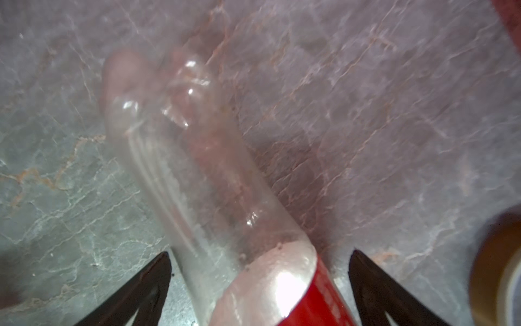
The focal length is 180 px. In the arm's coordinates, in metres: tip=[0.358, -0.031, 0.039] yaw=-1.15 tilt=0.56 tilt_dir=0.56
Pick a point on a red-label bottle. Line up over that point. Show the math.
Red-label bottle: at (203, 169)
Spot straight below the gripper: (259, 242)
Gap right in the image ≈ -0.038 m
Gap up in the image ≈ 0.047 m
Image right, in the arm's axes = (cos(yaw), sin(yaw)) = (cos(-1.15), sin(-1.15)) = (0.408, -0.913)
Image up, in the arm's axes = (-sin(yaw), cos(yaw)) = (0.913, 0.408)
Move = gap right × image right + gap up × image up = -0.038 × (0.408, -0.913) + 0.047 × (0.913, 0.408) = (0.027, 0.054) m
New position = tip + move = (0.358, -0.031) + (0.027, 0.054) = (0.385, 0.023) m
Length of the move = √(0.027² + 0.054²) = 0.060 m
Lined up already (within 0.02 m)? 0.060 ≥ 0.02, so no
